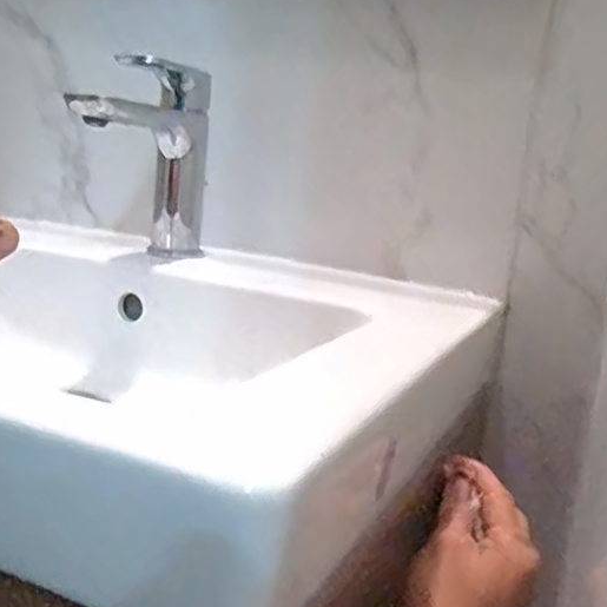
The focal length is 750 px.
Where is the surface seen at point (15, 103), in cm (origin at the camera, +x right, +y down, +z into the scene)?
(-29.0, -20.2, 75.5)

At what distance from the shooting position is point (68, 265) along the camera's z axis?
1.987 feet

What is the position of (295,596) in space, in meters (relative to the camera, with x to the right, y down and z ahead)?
(-0.003, 0.098, 0.252)

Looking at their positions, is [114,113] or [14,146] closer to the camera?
[114,113]

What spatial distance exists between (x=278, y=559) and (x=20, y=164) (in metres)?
0.648

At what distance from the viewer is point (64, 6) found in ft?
2.276

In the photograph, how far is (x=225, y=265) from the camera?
24.92 inches

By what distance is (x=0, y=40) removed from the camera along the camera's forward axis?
0.712 meters

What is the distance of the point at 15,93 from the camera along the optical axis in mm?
749

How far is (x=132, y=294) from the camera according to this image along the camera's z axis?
606mm

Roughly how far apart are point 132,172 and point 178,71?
0.164 meters

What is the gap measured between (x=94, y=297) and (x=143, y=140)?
6.66 inches

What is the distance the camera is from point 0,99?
749 mm

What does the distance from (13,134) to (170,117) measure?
265 mm

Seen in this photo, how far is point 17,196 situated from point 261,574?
25.40 inches

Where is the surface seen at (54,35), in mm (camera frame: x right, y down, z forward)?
(-237, -254, 711)

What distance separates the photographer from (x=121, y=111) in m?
0.533

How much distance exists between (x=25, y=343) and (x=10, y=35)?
31.8 cm

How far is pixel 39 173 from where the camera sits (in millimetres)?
790
